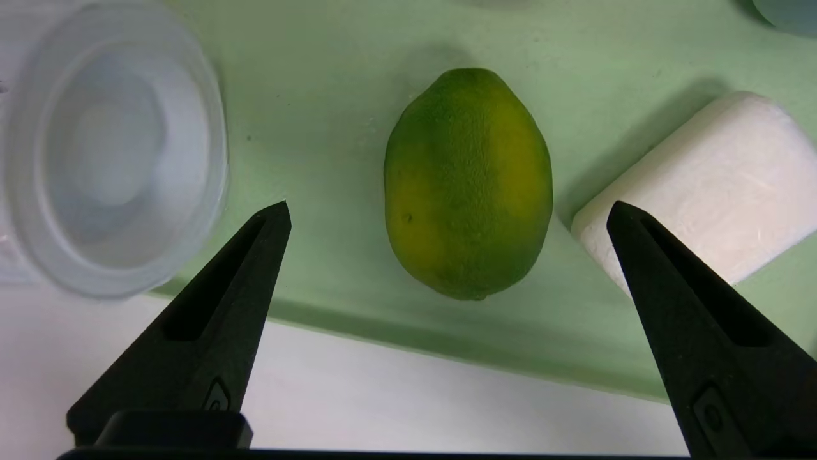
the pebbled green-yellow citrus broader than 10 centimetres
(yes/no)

No

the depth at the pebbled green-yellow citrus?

Approx. 12.8 centimetres

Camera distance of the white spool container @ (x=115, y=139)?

Approx. 14.7 centimetres

